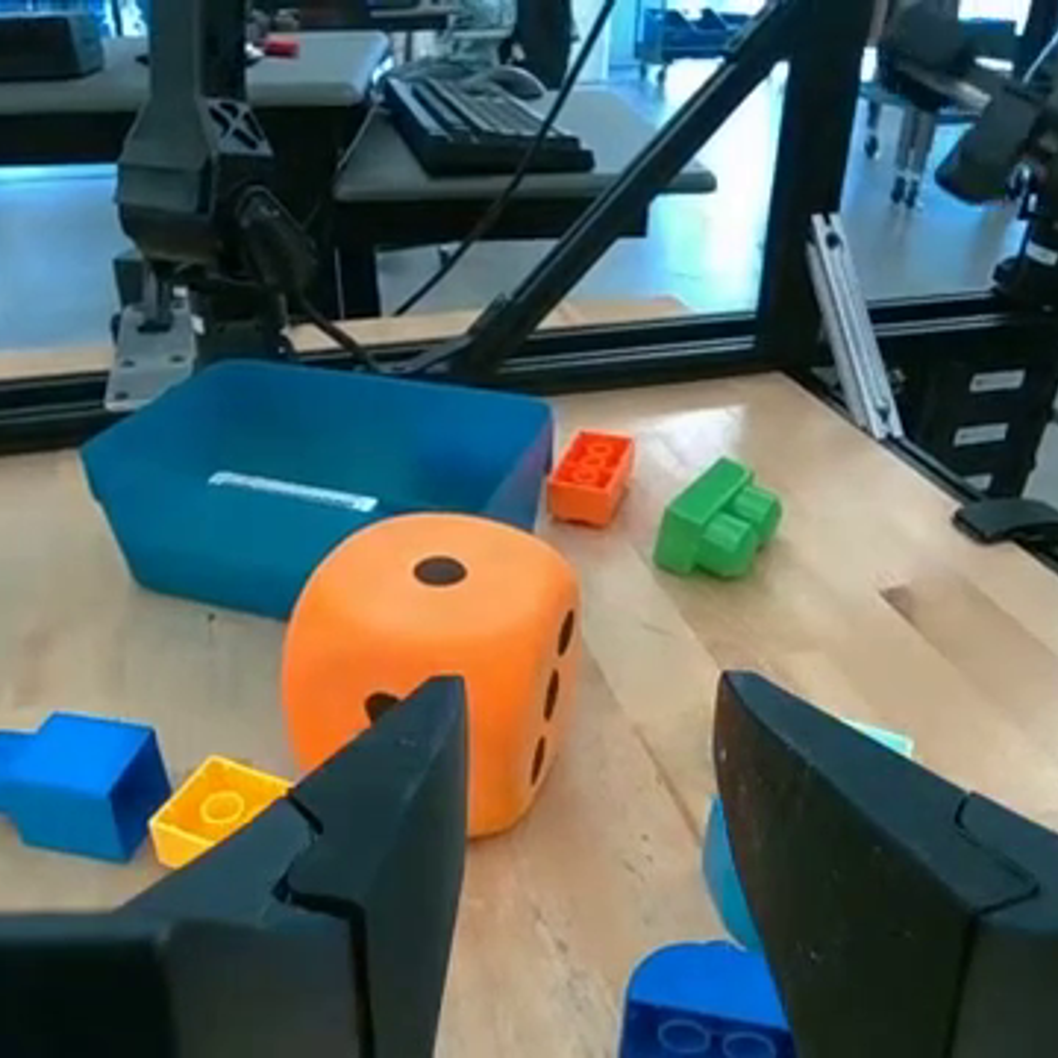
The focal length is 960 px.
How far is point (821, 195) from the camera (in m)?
0.598
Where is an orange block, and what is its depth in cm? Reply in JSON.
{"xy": [439, 598], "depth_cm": 29.0}
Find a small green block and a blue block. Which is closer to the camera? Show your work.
Small green block: pixel (718, 524), depth ≈ 43.4 cm
Blue block: pixel (72, 780), depth ≈ 29.2 cm
Compare the depths: 29.2 < 43.4
Closer to the camera: blue block
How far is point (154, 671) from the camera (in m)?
0.387
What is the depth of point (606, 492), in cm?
47.2
